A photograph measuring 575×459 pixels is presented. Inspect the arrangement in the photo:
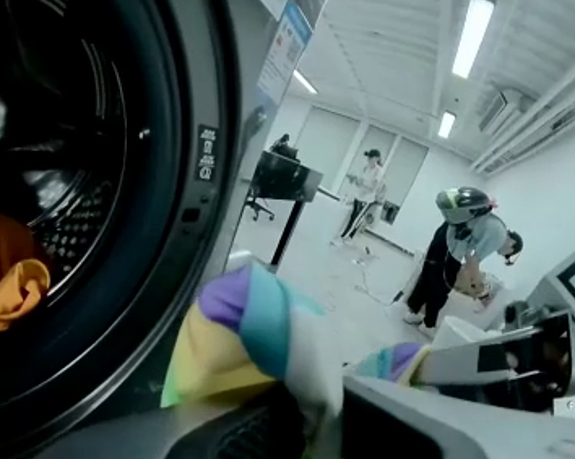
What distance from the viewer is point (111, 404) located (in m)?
0.23

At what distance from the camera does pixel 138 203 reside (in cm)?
22.1

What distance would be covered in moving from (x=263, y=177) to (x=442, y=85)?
3373 millimetres

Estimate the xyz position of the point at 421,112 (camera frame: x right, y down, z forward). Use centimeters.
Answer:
(242.9, -227.4, 403.2)

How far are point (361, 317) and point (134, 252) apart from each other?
6.044 feet

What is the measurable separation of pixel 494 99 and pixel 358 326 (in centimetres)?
344.1

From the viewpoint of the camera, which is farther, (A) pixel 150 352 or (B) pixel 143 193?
(A) pixel 150 352

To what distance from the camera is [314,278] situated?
7.053 ft

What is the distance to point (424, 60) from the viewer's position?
2.65 meters

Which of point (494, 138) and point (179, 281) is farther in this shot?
point (494, 138)

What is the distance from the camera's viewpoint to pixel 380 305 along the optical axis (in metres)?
2.11

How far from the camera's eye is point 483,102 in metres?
2.69

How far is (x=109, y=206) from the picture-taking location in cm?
25.1

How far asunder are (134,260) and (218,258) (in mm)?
117

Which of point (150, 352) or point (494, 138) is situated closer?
point (150, 352)

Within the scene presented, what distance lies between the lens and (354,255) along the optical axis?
3332 mm

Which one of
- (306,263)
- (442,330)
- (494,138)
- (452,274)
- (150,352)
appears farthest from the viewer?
(494,138)

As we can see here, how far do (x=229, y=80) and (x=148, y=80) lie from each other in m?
0.07

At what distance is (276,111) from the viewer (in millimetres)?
294

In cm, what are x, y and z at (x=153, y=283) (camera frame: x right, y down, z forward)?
(-15.0, 5.6, 25.6)

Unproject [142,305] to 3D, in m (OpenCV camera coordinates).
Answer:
(-0.165, 0.081, 0.251)

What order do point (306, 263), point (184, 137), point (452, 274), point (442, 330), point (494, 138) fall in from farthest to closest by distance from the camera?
point (494, 138) → point (306, 263) → point (452, 274) → point (442, 330) → point (184, 137)

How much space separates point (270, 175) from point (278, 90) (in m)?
0.52
